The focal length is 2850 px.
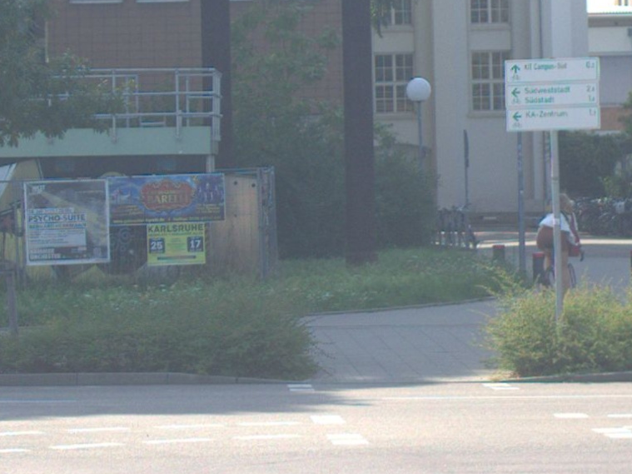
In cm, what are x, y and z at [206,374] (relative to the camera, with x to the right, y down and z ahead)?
(-118, 147, 3065)

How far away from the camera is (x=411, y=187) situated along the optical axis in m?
55.5

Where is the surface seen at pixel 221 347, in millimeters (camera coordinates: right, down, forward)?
(-1019, 1189, 30824)

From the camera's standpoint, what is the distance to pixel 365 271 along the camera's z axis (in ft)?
143

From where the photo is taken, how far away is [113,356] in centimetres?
3105

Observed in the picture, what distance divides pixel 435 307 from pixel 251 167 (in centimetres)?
852

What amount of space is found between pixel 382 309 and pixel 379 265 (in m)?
5.08

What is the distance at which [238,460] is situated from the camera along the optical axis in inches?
751

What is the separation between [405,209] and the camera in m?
54.4

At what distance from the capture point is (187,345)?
31.0 meters

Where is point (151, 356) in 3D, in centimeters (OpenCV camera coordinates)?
(-182, 131, 3148)

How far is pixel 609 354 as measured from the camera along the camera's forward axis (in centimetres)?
3012

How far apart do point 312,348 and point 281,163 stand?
20813 mm

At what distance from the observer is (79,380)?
3089 cm

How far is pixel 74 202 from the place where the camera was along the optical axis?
41076 mm

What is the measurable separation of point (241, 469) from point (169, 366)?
1307 cm
